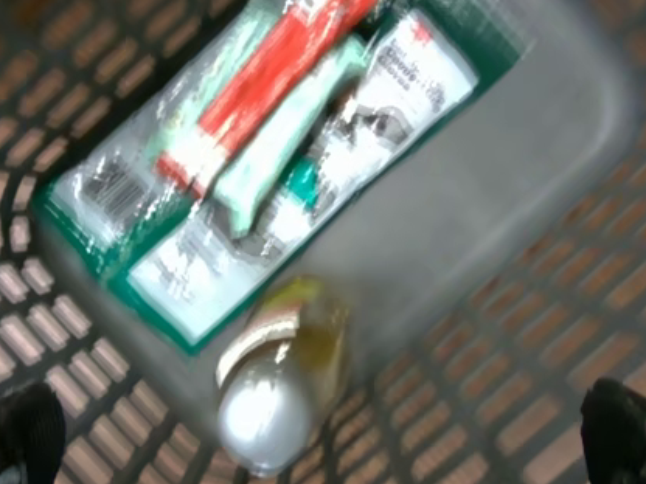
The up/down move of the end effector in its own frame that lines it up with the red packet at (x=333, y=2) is 6.4 cm up.
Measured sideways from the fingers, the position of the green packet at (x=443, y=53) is 7.1 cm to the right.
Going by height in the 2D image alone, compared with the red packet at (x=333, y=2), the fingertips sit lower.
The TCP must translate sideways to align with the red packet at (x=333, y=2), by 0.4 cm to the right.
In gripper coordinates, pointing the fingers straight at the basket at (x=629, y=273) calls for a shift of 12.9 cm to the right and 3.8 cm down.
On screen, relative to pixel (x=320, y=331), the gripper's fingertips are lower.
